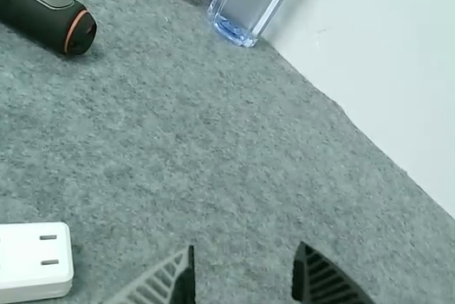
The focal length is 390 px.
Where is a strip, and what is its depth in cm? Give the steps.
Pixel: (16, 262)
Opposite edges: (12, 223), (17, 301)
Size in the image = √((17 - 12)² + (301 - 223)²) = 78 px
Actual size ≈ 3.3 cm
Depth = focal length × actual size / size in the image = 390 × 3.3 / 78 = 16.5 cm
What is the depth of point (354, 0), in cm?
40.2
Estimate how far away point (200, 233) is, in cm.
24.6
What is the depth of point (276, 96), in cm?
39.6
